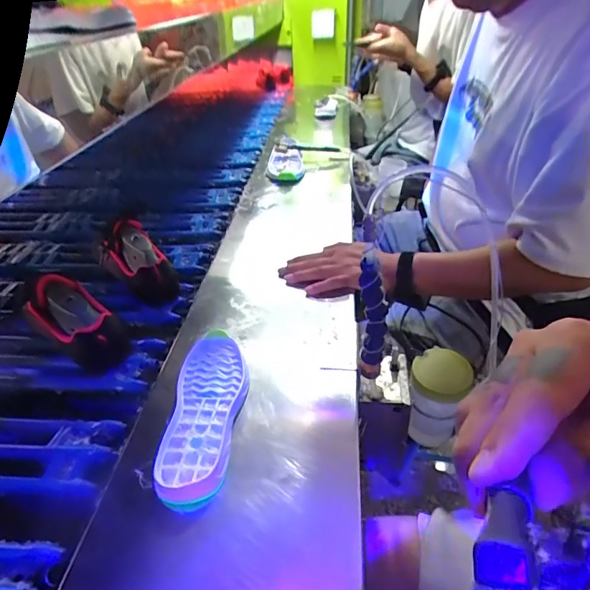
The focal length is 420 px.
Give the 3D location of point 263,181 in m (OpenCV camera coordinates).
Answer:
(-0.077, -0.279, 1.042)

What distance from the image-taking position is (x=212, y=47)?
1.94 m

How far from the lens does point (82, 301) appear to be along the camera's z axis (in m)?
0.55

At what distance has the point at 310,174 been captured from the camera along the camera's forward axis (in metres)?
1.14

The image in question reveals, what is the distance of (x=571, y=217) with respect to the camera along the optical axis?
0.53 meters

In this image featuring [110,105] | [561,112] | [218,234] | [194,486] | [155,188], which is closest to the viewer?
[194,486]

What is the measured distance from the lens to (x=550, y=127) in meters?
0.55

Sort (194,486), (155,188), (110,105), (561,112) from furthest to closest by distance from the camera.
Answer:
(110,105), (155,188), (561,112), (194,486)

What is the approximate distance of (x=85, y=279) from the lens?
0.77 m

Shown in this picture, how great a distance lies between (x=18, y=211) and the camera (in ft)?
3.36

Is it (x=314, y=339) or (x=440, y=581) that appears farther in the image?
(x=314, y=339)

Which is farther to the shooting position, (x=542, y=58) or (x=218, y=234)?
(x=218, y=234)

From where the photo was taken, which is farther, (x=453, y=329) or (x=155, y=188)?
(x=155, y=188)

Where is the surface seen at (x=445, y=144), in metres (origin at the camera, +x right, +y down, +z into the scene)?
(0.292, -0.292, 0.822)

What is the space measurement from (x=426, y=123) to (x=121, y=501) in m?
1.52

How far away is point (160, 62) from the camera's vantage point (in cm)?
128.0

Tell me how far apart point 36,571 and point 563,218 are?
2.250 feet

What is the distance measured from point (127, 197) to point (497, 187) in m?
0.86

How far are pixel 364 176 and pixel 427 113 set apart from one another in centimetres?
55.3

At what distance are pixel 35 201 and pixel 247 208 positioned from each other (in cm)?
57.8

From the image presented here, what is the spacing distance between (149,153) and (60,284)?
2.639 feet

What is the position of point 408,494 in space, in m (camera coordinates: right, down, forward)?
(0.305, 0.536, 1.134)

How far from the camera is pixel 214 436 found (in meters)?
0.43
